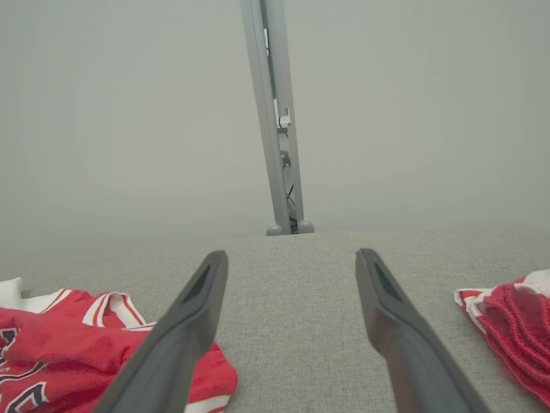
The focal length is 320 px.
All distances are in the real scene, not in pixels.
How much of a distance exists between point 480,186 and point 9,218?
3.693 ft

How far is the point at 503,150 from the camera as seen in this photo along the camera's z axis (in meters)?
0.664

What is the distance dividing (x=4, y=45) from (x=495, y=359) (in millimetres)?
925

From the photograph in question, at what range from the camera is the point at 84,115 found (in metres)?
0.696

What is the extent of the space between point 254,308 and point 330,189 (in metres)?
0.473

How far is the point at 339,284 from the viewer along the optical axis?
0.335 m

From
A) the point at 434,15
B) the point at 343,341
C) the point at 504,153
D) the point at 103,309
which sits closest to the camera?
the point at 343,341

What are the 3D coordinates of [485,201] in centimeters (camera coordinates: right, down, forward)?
(48.3, -1.3, 71.3)

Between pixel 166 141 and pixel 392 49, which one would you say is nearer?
pixel 392 49

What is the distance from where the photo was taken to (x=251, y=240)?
0.470 meters

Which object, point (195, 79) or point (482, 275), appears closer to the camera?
point (482, 275)

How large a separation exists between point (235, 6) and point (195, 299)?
25.82 inches

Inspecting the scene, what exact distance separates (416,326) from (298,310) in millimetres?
244

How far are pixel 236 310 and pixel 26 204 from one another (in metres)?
0.737

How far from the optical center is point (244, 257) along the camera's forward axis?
16.53 inches

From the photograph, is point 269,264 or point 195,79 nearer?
point 269,264

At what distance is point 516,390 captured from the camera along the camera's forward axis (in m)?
0.204

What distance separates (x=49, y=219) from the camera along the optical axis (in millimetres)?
796

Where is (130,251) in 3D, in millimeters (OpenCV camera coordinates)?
(-222, 69, 492)

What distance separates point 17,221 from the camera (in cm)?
80.2

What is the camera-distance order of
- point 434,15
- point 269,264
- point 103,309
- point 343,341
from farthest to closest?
point 434,15 → point 269,264 → point 103,309 → point 343,341

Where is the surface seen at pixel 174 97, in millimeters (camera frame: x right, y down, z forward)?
(-205, -221, 675)

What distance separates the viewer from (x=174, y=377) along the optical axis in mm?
64
